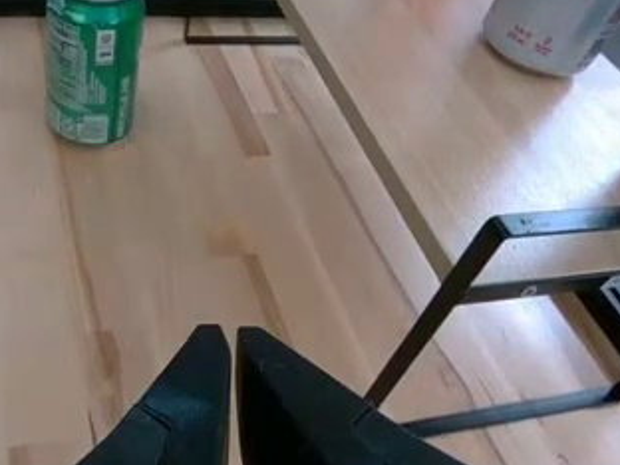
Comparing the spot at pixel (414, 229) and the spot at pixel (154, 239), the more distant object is the spot at pixel (154, 239).
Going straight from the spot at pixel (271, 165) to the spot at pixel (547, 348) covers 23 cm.
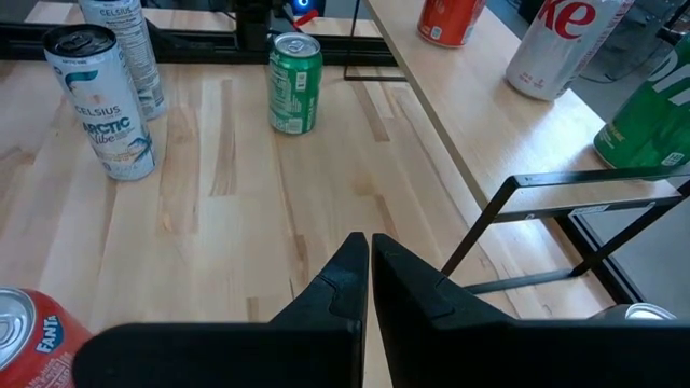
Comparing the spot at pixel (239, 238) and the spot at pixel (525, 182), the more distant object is the spot at pixel (239, 238).
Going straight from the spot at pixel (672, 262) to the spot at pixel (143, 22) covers 214 cm.
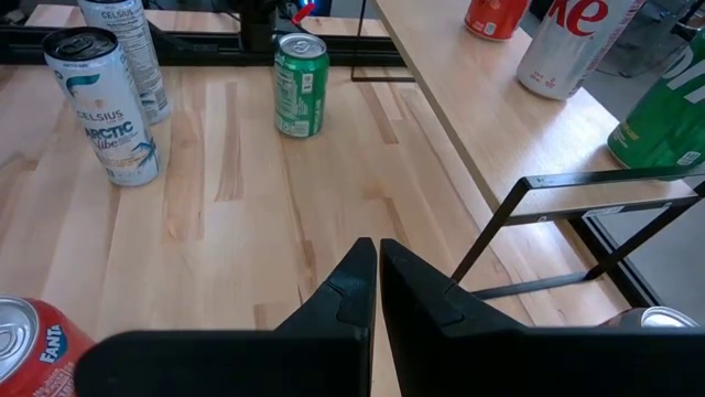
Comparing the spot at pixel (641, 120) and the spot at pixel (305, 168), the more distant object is the spot at pixel (305, 168).
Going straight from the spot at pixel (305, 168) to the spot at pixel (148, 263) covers 21 cm.
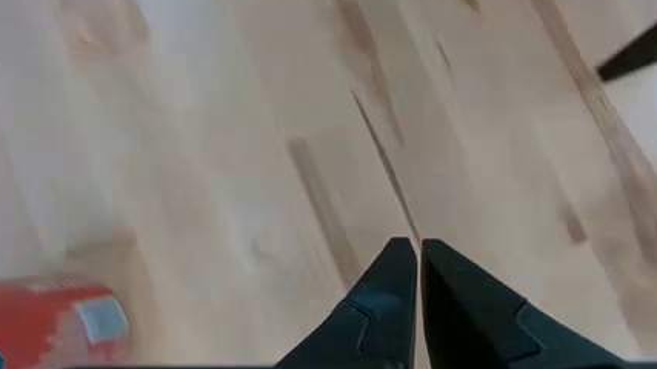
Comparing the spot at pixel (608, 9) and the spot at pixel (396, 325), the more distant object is the spot at pixel (608, 9).
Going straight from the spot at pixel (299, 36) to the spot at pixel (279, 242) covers 11 cm.
